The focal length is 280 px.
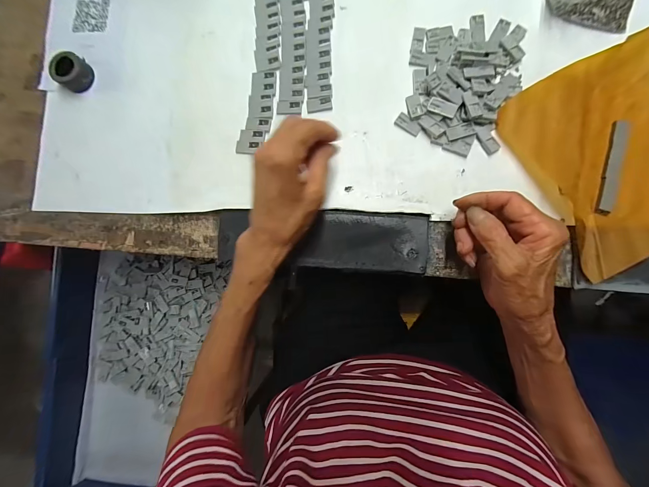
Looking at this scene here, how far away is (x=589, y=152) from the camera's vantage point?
28.1 centimetres

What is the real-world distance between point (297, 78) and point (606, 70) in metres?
0.315

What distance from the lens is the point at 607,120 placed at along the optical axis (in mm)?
286

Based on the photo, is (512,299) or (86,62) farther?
(86,62)

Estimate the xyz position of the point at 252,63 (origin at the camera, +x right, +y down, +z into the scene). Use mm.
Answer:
(-82, -204, 320)

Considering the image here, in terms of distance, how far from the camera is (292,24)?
0.319m

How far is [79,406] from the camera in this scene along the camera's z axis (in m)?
0.472

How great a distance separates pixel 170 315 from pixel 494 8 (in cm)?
59.0

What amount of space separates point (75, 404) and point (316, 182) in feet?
1.858

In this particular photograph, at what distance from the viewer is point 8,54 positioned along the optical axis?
358 mm

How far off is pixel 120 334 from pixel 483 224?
55.1cm

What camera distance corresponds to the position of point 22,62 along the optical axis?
1.182 feet

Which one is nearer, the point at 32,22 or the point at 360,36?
the point at 360,36

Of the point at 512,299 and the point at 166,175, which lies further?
the point at 166,175

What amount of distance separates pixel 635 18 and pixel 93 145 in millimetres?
605

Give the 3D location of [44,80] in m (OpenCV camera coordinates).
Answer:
(-0.343, -0.200, 0.344)

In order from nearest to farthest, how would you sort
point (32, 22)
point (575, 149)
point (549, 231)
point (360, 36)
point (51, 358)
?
point (549, 231)
point (575, 149)
point (360, 36)
point (32, 22)
point (51, 358)

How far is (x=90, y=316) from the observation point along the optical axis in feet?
1.614

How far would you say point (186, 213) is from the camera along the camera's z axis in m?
0.312

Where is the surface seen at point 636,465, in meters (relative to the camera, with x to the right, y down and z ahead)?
(0.849, 0.603, 0.765)

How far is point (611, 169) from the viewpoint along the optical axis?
27.8 cm

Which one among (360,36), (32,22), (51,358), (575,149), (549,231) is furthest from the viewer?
(51,358)

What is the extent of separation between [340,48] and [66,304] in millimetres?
549
